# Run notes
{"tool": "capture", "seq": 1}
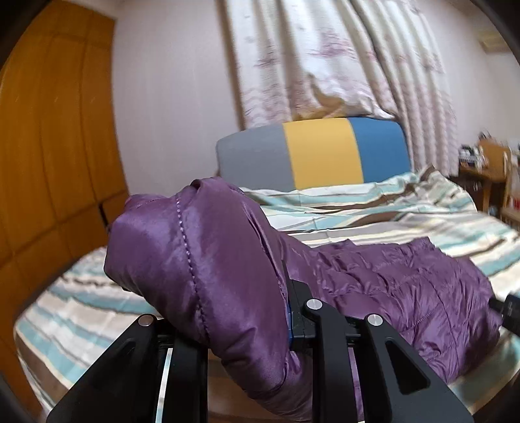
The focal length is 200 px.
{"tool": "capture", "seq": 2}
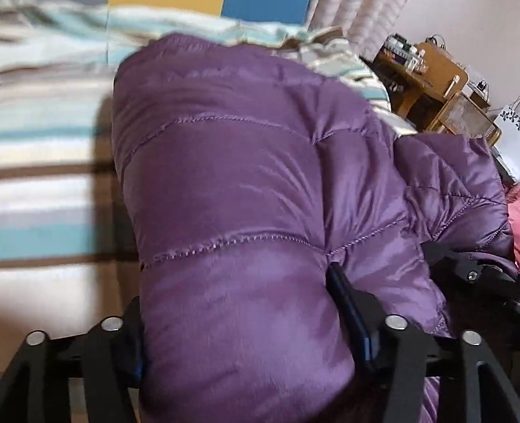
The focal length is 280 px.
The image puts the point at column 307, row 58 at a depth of 3 ft.
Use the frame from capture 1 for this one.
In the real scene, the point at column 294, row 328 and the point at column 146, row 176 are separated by 5 ft, point to point.
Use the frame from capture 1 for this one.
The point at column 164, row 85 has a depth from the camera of 4 ft.
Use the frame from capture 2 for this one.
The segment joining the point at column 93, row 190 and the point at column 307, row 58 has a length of 3 ft.
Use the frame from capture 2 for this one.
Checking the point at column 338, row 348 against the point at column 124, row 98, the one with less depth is the point at column 338, row 348.
